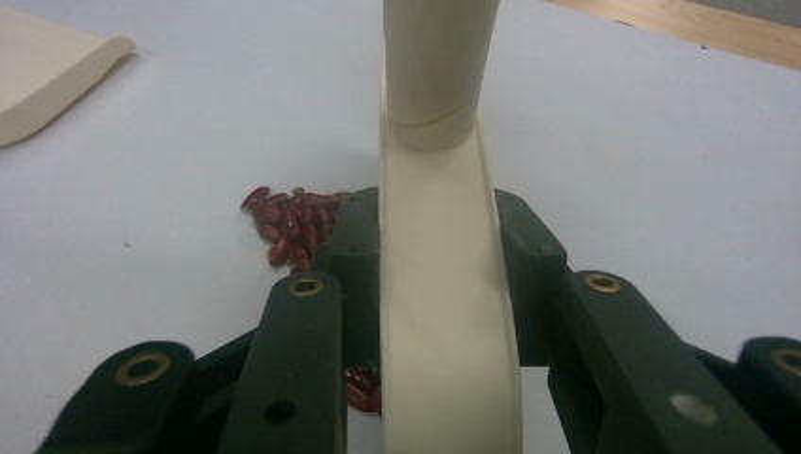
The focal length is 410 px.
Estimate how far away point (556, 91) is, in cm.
25.0
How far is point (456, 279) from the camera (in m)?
0.08
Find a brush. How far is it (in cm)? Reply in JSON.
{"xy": [444, 284], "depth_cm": 7.9}
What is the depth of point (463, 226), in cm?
8.5
